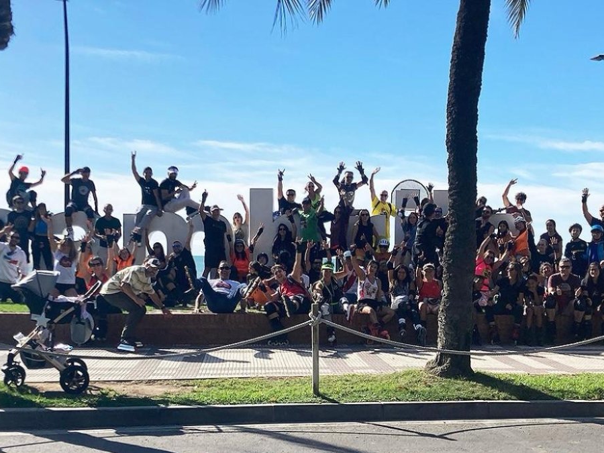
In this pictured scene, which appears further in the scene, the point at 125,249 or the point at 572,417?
the point at 125,249

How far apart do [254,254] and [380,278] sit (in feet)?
11.9

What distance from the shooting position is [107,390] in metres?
8.49

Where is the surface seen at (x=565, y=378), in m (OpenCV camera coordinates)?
(3.53, 2.03, 9.22)

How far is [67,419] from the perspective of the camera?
7515mm

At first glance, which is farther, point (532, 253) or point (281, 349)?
point (532, 253)

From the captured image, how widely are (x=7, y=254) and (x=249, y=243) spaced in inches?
208

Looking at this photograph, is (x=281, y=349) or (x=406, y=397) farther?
(x=281, y=349)

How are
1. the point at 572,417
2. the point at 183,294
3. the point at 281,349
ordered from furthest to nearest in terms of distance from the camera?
1. the point at 183,294
2. the point at 281,349
3. the point at 572,417

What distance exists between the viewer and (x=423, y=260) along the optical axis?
13.8m

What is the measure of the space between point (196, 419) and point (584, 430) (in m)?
4.20

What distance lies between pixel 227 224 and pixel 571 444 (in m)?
10.00

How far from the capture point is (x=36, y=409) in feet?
24.8

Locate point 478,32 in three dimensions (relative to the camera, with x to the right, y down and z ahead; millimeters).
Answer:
(2251, -2469, 8779)

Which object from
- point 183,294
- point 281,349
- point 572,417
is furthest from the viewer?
point 183,294

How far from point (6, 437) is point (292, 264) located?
27.1 feet

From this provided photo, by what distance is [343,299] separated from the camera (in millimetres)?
12843

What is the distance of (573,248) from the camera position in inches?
552

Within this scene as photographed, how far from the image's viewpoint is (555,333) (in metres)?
12.9

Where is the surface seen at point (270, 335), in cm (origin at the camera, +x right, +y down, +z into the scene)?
(-39, 133, 843)

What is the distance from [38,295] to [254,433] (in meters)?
4.56

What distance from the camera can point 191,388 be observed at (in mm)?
8783

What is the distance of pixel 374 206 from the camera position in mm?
16559
